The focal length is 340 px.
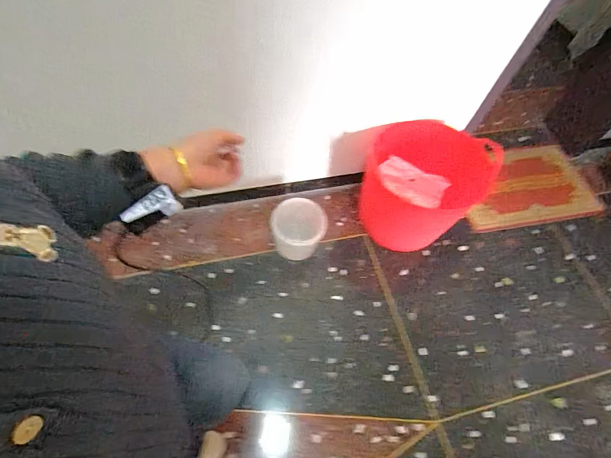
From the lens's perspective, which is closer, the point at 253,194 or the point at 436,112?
the point at 436,112

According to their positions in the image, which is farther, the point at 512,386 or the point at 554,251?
the point at 554,251

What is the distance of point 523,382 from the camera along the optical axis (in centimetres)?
127.2

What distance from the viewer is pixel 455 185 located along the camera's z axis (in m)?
1.429

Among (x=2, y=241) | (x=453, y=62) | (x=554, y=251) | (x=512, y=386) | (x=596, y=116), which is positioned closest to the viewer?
(x=2, y=241)

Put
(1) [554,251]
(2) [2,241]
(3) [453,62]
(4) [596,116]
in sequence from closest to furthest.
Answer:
(2) [2,241] < (3) [453,62] < (1) [554,251] < (4) [596,116]

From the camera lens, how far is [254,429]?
3.699 ft

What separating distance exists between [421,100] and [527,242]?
2.743 feet

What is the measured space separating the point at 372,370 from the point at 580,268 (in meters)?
1.039

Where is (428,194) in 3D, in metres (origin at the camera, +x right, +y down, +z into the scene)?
(0.519, -0.145, 1.470)

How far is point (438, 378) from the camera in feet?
4.110

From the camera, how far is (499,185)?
166.2cm

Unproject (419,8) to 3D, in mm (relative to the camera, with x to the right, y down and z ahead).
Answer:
(293, -576, 900)

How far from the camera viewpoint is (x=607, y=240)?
5.184ft

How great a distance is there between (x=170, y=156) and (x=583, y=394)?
160.4cm

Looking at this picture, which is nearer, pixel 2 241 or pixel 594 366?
pixel 2 241

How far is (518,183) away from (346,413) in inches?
52.98

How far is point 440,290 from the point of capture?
143.7 centimetres

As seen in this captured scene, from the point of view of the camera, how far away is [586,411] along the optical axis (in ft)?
4.068

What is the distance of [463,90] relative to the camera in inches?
49.18

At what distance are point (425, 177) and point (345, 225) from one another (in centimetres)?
38.9

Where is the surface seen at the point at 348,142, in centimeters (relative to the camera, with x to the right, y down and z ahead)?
(17.6, -36.1, 143.2)

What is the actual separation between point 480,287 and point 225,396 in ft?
3.595
